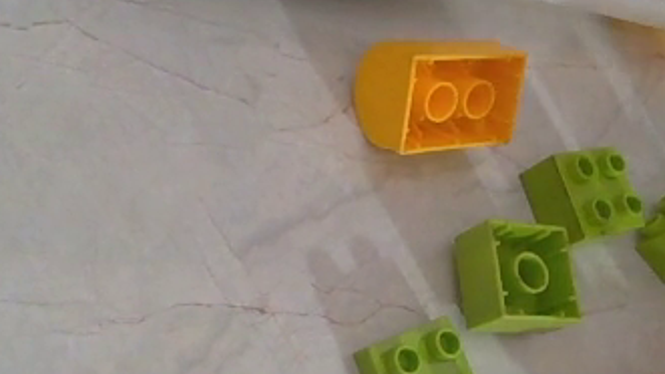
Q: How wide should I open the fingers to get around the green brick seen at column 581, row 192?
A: around 0.036 meters
